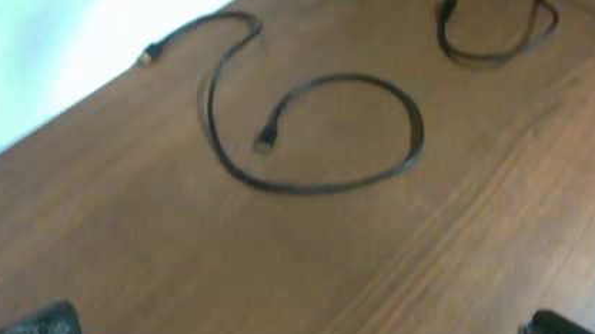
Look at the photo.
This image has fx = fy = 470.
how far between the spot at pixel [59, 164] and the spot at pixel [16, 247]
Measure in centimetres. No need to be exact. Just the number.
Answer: 9
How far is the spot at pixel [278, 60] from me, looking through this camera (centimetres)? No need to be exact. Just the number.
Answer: 54
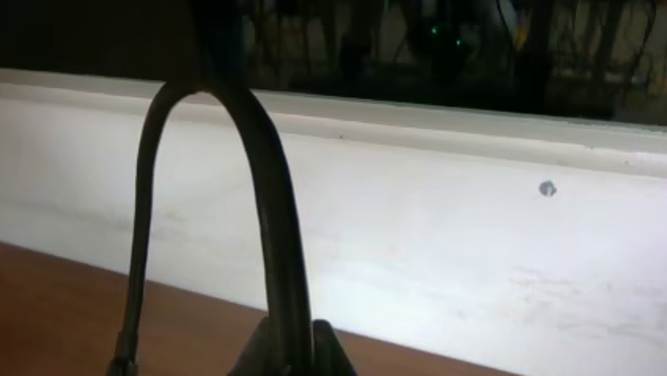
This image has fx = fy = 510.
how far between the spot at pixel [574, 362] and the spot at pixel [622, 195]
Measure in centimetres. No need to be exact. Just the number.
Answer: 28
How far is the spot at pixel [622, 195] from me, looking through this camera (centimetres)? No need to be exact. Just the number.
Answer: 55
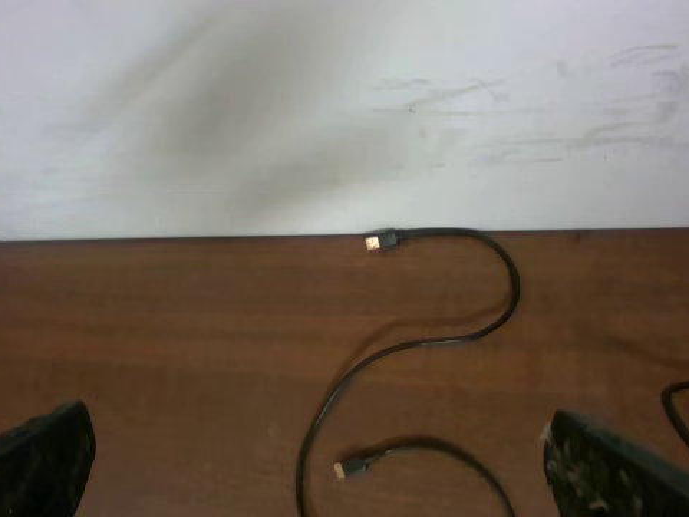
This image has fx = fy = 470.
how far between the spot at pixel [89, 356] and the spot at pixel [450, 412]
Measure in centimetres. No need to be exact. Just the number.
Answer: 39
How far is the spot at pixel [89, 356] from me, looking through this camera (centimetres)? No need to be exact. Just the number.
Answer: 51
